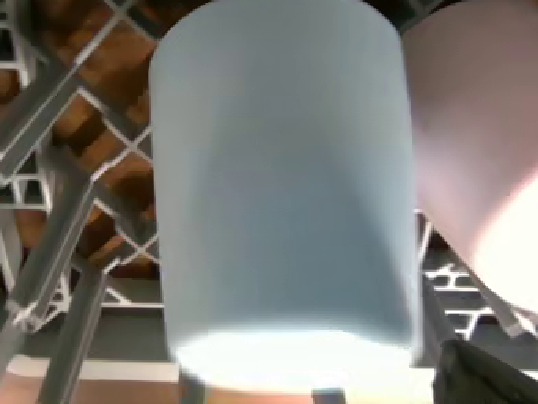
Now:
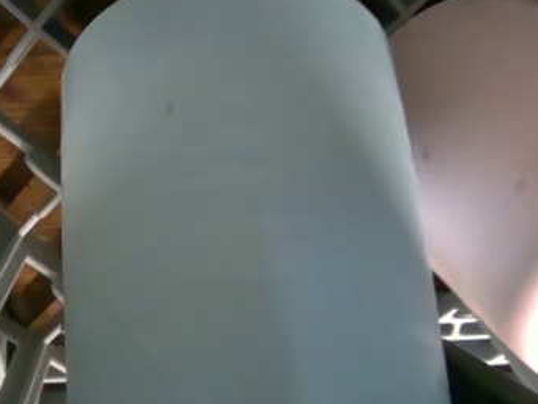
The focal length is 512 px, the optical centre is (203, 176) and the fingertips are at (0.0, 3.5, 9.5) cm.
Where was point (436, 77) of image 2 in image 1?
[439, 67]
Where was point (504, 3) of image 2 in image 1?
[502, 10]
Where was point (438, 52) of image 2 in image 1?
[444, 48]
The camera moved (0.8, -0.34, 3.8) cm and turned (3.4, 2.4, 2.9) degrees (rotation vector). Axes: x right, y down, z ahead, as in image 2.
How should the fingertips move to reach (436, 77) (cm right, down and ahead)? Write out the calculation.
Same point in image 1: (439, 67)
Lens distortion: small
Corrected for the turn = (439, 67) rotated by (-3.4, -2.4, -2.9) degrees = (406, 89)
Disparity in x = 406 − 436 = -30 px
Pixels from centre = 406 − 203 = 203 px
Depth = (focal length × move right − pixels from centre × move ahead) ÷ disparity = (512 × 0.8 − 203 × 3.8) ÷ (-30) = (409.6 − 771.4) ÷ (-30) = -361.8 ÷ (-30) = 12.1 cm
Right of the camera = (x − centre x) × depth ÷ focal length = (436 − 203) × 12.1 ÷ 512 = 5.5 cm
Down from the camera = (y − centre y) × depth ÷ focal length = (77 − 176) × 12.1 ÷ 512 = -2.3 cm
From the fingertips = (right, down, depth) − fingertips = (5.5, -2.3, 12.1) − (0.0, 3.5, 9.5) = (5.5, -5.8, 2.6) cm
Would closing now pinch that exact spot? no
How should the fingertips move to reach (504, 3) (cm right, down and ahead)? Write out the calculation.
Same point in image 1: (502, 10)
Lens distortion: small
Corrected for the turn = (502, 10) rotated by (-3.4, -2.4, -2.9) degrees = (461, 33)
Disparity in x = 461 − 504 = -43 px
Pixels from centre = 461 − 203 = 258 px
Depth = (focal length × move right − pixels from centre × move ahead) ÷ disparity = (512 × 0.8 − 258 × 3.8) ÷ (-43) = (409.6 − 980.4) ÷ (-43) = -570.8 ÷ (-43) = 13.3 cm
Right of the camera = (x − centre x) × depth ÷ focal length = (504 − 203) × 13.3 ÷ 512 = 7.8 cm
Down from the camera = (y − centre y) × depth ÷ focal length = (3 − 176) × 13.3 ÷ 512 = -4.5 cm
From the fingertips = (right, down, depth) − fingertips = (7.8, -4.5, 13.3) − (0.0, 3.5, 9.5) = (7.8, -8.0, 3.8) cm
Would closing now pinch that exact spot? no
